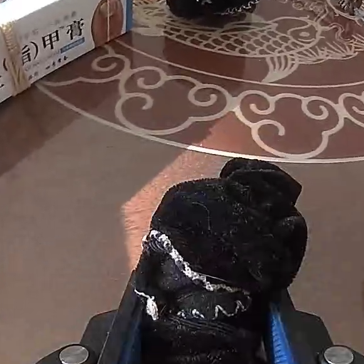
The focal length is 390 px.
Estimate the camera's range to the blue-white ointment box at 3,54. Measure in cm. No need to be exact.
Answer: 16 centimeters
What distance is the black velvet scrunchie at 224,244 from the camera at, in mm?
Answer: 97 millimeters
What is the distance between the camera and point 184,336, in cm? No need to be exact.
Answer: 9 centimeters
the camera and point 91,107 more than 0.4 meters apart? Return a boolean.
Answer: false
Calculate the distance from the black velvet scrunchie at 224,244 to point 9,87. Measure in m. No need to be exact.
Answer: 0.14 meters
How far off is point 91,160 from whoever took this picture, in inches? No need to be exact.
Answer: 6 inches
